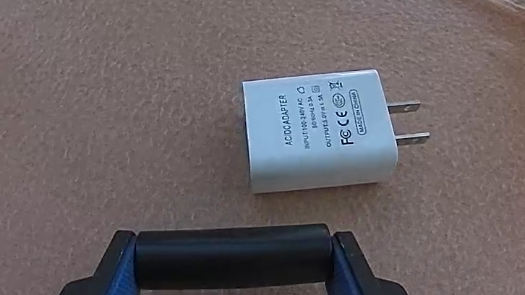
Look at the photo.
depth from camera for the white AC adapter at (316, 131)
About 13.6 centimeters.

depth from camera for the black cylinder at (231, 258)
About 11.1 centimeters.

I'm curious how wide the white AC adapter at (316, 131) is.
About 4.6 centimeters.

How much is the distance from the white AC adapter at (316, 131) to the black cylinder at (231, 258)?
About 4.8 centimeters.

